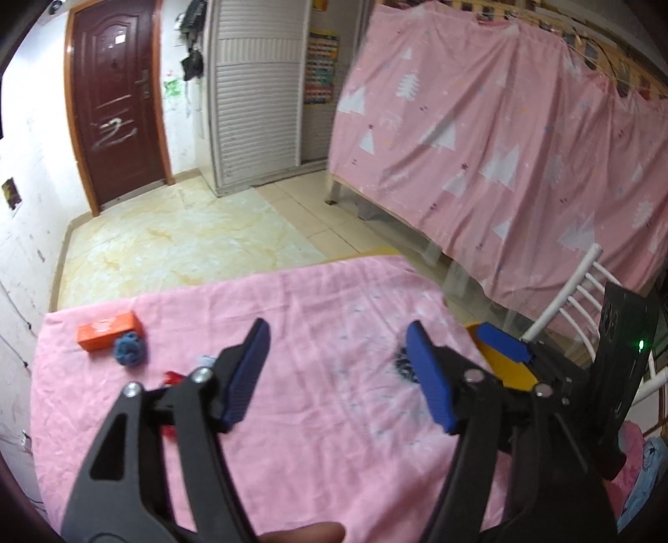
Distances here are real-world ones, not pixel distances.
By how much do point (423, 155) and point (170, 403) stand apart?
139.2 cm

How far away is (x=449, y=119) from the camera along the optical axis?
104.2cm

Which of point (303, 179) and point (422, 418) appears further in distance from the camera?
point (303, 179)

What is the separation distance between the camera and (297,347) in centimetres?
24.6

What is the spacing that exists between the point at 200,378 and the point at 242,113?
76.96 inches

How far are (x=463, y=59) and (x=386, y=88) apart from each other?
0.485m

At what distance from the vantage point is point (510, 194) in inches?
36.92

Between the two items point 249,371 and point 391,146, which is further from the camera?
point 391,146

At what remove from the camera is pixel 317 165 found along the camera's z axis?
228.9cm

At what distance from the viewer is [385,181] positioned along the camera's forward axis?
1.412 meters

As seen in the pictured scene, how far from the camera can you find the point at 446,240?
3.984 feet

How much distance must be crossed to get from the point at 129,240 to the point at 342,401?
191.7cm

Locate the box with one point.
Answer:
(107, 331)

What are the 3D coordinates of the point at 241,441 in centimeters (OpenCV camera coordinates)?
(-8.2, 15.1, 16.9)

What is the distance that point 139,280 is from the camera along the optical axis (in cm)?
117.4

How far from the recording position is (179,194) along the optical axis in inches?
73.25

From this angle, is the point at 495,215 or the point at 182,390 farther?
the point at 495,215

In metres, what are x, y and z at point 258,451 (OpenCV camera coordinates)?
(-0.066, 0.157, 0.165)
